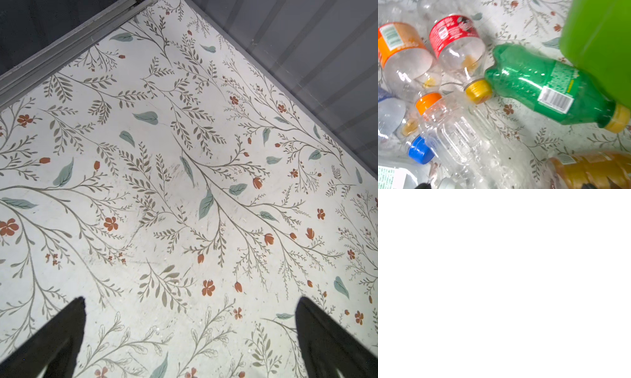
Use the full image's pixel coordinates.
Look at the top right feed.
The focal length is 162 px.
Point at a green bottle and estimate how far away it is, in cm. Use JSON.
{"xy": [546, 87], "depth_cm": 16.3}
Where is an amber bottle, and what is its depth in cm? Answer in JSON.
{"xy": [621, 179], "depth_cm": 14.3}
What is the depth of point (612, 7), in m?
0.126
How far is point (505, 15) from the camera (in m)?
0.253
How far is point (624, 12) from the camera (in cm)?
12.1
